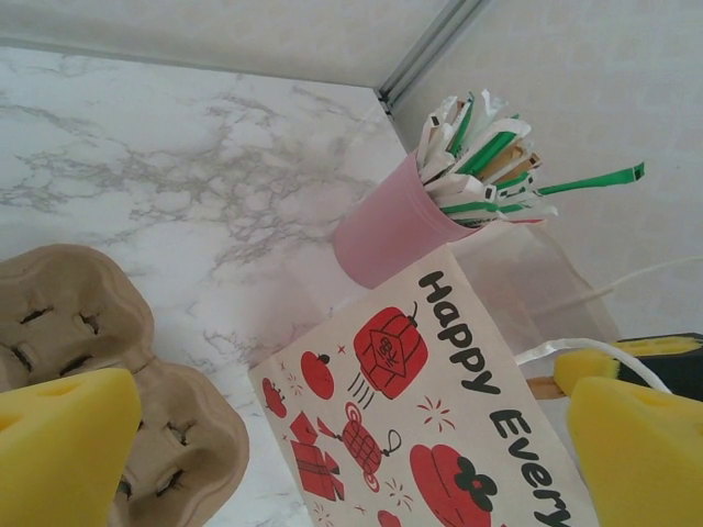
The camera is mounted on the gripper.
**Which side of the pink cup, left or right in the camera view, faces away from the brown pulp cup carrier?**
right

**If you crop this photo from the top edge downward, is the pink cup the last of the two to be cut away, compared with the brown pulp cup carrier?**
no

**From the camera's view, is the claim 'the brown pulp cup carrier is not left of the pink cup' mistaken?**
yes

